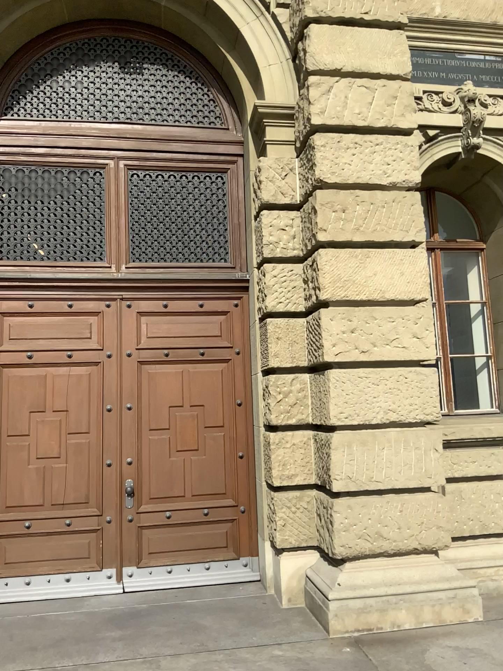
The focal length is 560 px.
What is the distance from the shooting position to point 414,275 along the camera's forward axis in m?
4.62

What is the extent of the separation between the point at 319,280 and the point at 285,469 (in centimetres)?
170

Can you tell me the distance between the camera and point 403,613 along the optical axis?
4.16m

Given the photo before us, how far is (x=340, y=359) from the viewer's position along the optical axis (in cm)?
454

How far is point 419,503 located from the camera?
14.6 ft

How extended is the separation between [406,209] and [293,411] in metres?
1.99

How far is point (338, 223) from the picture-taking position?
487 centimetres

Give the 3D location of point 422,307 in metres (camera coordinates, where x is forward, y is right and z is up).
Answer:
(4.60, 1.42, 0.18)

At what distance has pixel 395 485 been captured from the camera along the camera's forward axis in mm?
4391

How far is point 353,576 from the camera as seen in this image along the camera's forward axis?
13.7 feet

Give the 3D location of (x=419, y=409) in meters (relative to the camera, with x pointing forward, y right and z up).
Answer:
(4.52, 1.37, -0.65)

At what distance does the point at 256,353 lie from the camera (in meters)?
4.95

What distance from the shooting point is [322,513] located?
4742 millimetres

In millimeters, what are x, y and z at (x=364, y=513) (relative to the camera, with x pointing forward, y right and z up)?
(4336, 886, -1445)

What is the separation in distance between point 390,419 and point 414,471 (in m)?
0.45
